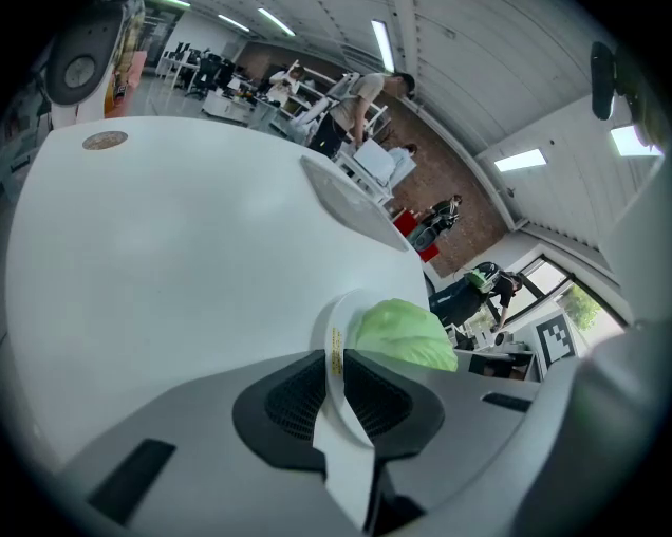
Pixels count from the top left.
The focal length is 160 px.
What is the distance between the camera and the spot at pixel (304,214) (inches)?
Approximately 8.3 inches.

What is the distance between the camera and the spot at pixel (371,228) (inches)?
Approximately 13.9 inches.

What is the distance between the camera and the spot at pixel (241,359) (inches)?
Approximately 2.9 inches.

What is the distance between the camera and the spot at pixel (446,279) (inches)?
Approximately 141.5 inches.

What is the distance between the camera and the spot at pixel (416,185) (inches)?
Approximately 126.9 inches.

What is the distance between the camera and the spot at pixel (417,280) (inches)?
Approximately 16.0 inches.

